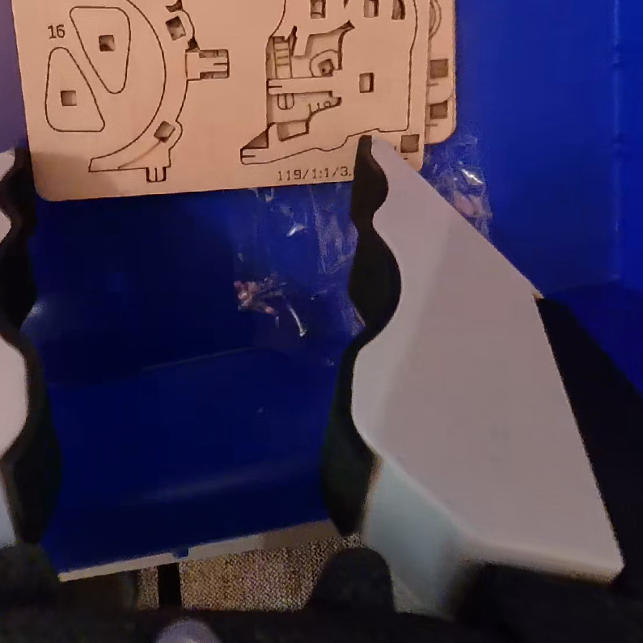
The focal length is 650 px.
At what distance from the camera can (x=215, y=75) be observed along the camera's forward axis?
0.14m

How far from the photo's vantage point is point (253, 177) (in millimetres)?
147

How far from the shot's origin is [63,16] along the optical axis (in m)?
0.12

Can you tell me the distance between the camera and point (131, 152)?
0.450 feet
